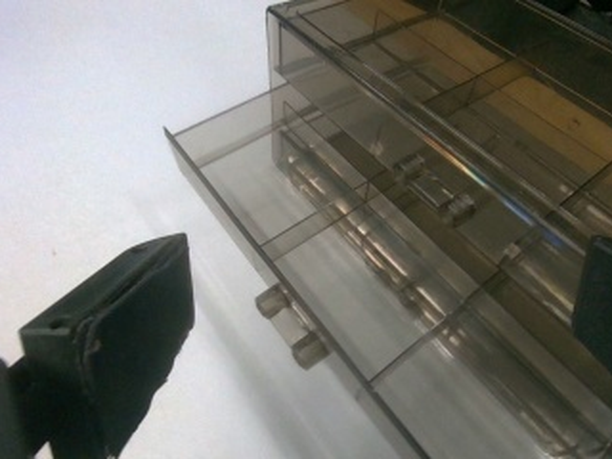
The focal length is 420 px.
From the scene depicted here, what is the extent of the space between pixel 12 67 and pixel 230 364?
29.8 cm

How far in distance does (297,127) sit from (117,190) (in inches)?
4.75

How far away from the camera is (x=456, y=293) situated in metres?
0.182

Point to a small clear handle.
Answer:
(289, 331)

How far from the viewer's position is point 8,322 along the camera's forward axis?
216 millimetres

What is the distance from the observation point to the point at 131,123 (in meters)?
0.303

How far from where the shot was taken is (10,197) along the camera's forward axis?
0.262 m

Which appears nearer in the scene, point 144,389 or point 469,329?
point 144,389

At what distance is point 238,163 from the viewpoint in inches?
11.11

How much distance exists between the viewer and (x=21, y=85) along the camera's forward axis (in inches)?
12.76

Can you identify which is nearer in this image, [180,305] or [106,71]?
[180,305]

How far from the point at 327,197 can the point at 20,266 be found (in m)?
0.170

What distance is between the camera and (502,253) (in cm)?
14.8

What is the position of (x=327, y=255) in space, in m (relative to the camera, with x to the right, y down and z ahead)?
(0.013, 0.015, 0.240)

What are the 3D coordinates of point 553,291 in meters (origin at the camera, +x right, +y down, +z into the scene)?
(0.086, 0.022, 0.138)

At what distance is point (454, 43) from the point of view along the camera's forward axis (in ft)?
0.818

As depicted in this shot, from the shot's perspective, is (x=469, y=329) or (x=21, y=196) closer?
(x=469, y=329)

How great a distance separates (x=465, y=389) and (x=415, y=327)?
1.48 inches
